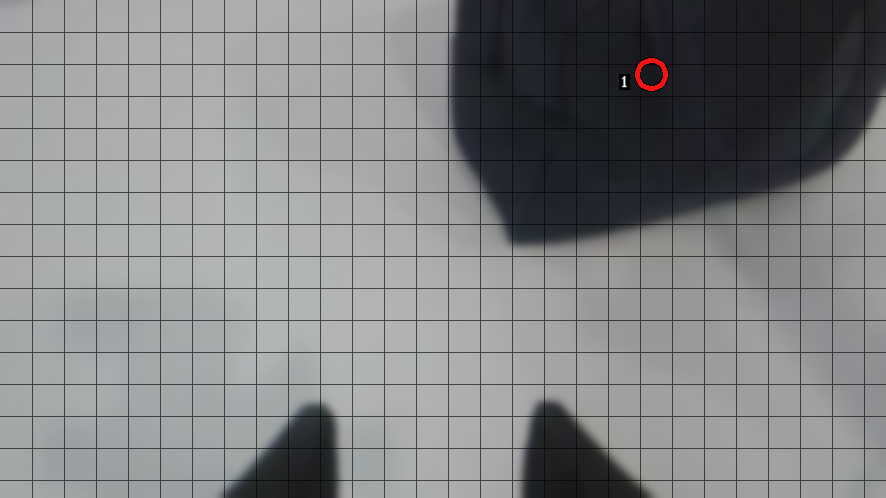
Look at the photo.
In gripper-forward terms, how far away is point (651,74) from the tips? approximately 9.2 inches
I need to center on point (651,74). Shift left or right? right
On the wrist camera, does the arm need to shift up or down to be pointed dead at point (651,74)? up
